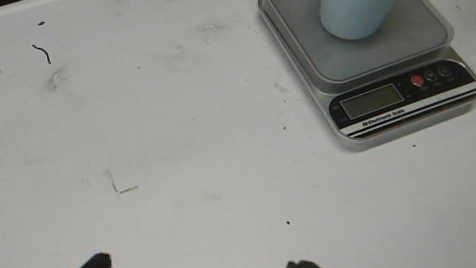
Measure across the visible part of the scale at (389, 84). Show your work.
Real size ≈ 14.9 cm
Edge pixels: (307, 85), (433, 6)
Apparent size = √((433 - 307)² + (85 - 6)²) = 149 px
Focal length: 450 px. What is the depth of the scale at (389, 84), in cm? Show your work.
Distance = focal length · real size / apparent size = 450 · 14.9 / 149 = 45.0 cm
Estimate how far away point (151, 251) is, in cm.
37.3
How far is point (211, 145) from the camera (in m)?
0.419
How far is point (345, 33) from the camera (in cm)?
41.4
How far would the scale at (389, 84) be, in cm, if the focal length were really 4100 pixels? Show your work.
Distance = focal length · real size / apparent size = 4100 · 14.9 / 149 = 410.0 cm
